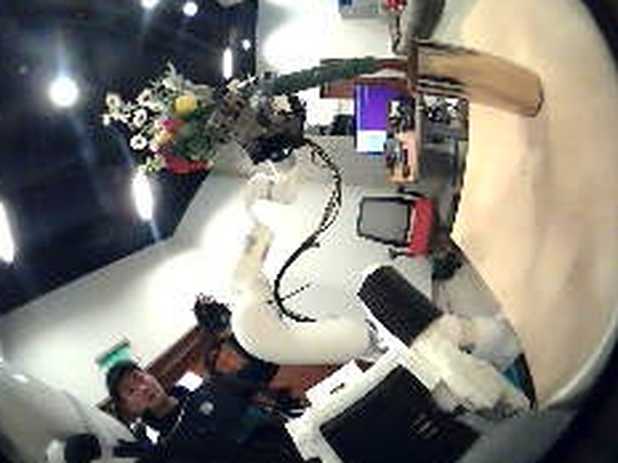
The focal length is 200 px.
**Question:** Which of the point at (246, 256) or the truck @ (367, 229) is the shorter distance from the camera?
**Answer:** not found

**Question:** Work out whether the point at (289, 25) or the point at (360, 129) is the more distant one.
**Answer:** point at (289, 25)

